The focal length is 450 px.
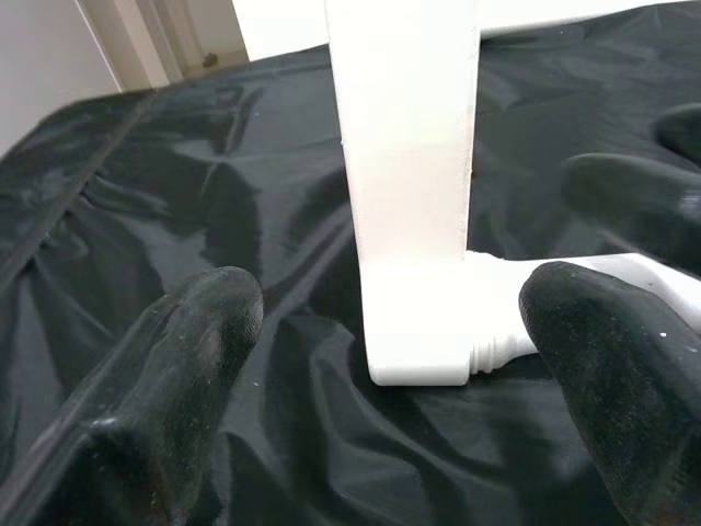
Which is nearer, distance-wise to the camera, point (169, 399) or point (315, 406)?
point (169, 399)

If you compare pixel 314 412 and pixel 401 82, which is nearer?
pixel 401 82

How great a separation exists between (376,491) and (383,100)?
140 millimetres

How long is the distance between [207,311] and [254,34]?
0.655 meters

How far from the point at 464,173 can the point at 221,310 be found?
9.0 cm

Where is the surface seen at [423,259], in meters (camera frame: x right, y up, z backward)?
(0.024, 0.002, -0.155)

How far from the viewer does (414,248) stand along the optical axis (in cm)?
15.2

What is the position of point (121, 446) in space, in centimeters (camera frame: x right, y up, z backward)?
(-2.9, -2.3, -5.5)

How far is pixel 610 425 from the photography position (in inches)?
2.86

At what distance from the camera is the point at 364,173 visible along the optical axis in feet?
0.433

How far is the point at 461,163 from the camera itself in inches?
5.32

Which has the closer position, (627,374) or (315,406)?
(627,374)

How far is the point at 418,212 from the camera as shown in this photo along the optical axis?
14.4 cm

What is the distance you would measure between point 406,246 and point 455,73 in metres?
0.057

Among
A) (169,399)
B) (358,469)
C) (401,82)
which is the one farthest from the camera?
(358,469)

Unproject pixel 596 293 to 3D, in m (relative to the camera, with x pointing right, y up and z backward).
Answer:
(0.042, -0.005, -0.077)

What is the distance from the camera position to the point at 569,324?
0.276 ft

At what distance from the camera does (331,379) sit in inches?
8.19

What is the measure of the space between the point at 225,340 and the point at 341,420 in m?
0.125

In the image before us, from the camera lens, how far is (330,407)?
0.649 feet

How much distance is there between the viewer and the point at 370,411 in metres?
0.193

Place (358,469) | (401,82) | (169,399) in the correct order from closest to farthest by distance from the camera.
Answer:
(169,399) < (401,82) < (358,469)
